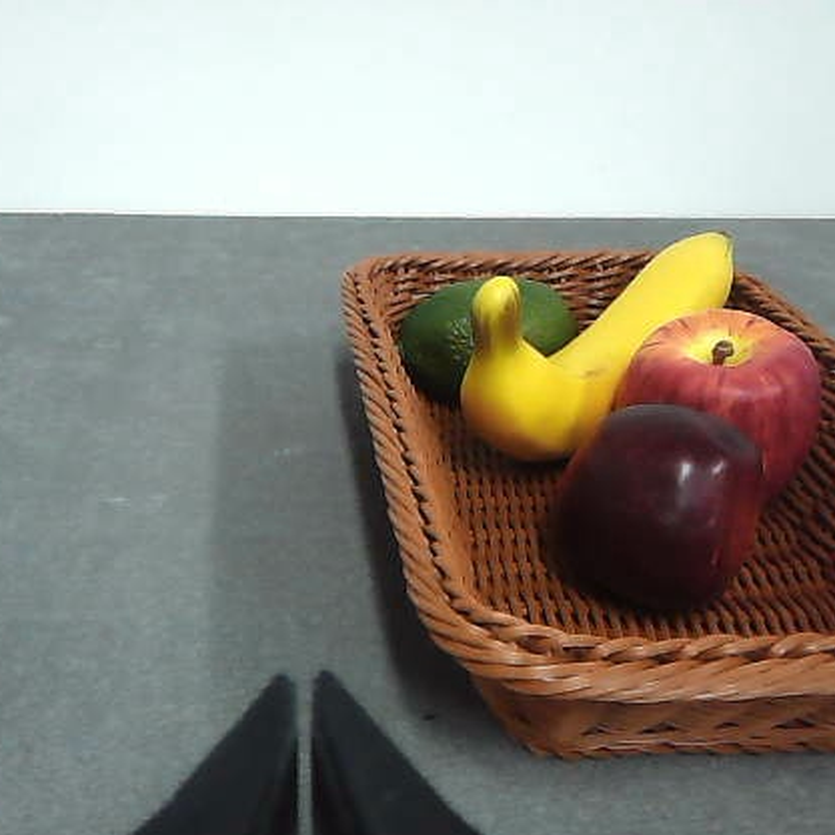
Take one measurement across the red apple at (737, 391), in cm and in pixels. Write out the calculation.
Actual size ≈ 6.6 cm
Opposite edges: (652, 337), (814, 440)
Size in pixels = √((814 - 652)² + (440 - 337)²) = 192 px
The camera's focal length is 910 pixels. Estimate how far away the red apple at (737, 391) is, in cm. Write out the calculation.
Depth = focal length × actual size / size in pixels = 910 × 6.6 / 192 = 31.3 cm
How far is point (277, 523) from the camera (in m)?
0.362
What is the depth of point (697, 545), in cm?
27.8
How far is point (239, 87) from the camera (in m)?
0.653
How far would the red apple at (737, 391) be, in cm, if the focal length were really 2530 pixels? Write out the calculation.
Depth = focal length × actual size / size in pixels = 2530 × 6.6 / 192 = 87.0 cm
